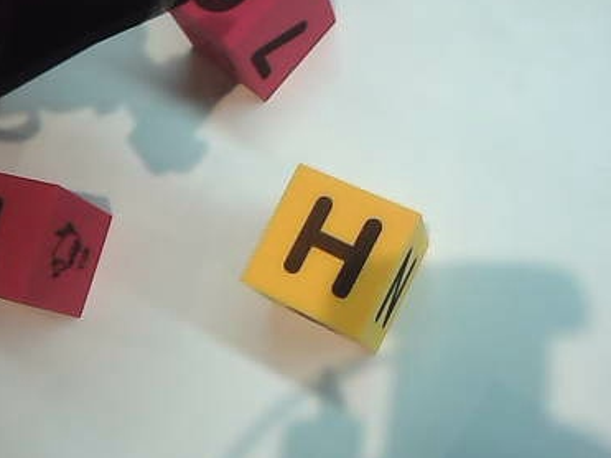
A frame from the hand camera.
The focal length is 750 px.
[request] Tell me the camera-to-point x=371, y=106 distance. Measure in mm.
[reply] 334
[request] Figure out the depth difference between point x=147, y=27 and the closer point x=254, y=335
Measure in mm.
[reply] 51
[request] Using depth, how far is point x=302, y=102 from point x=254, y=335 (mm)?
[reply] 107
